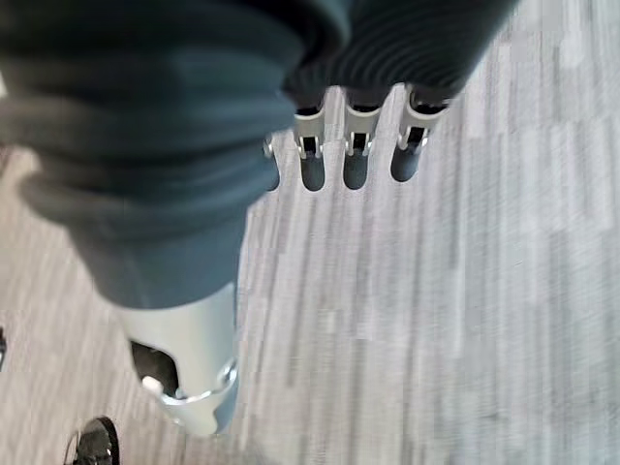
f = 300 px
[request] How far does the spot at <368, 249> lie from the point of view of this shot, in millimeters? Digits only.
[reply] 635
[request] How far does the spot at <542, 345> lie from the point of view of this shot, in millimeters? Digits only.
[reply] 462
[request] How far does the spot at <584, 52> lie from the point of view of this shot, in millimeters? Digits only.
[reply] 492
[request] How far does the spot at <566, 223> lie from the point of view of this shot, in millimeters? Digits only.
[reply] 472
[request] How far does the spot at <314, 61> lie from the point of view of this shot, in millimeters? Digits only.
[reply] 62
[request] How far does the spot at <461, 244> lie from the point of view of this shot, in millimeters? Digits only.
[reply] 546
